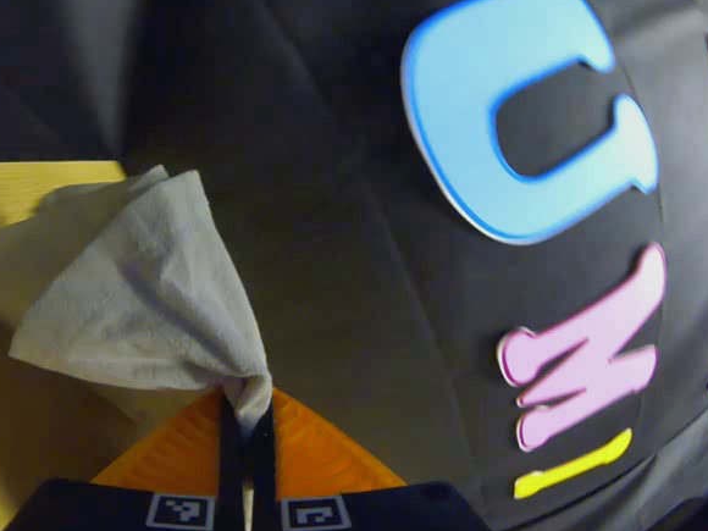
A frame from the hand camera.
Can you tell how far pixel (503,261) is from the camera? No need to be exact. 17 in.
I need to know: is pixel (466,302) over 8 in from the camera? Yep.
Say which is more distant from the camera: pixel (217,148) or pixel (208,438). Pixel (217,148).
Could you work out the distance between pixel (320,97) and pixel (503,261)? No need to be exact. 11 in.
